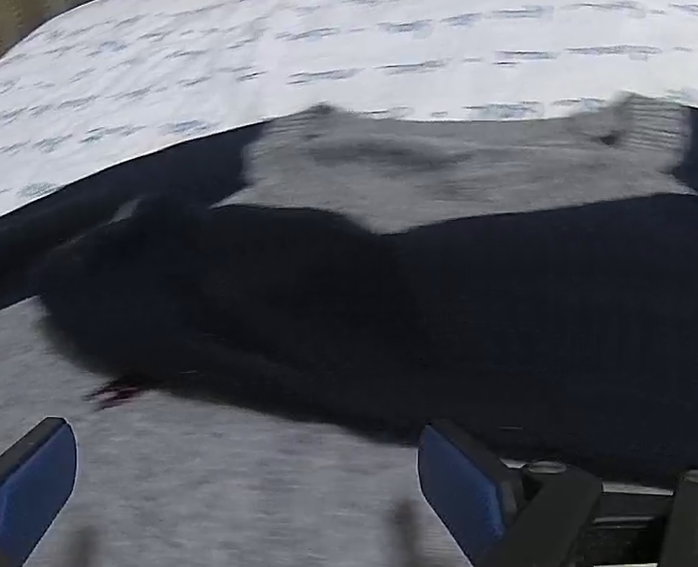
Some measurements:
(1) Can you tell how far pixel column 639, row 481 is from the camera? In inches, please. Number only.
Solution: 6.9
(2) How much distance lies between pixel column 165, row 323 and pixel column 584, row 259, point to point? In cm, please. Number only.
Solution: 14.5
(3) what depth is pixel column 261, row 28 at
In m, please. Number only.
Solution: 0.544
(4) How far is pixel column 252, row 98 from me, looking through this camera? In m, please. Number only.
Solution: 0.440
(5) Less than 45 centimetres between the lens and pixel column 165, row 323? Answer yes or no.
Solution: Yes
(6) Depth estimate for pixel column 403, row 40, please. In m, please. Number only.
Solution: 0.457
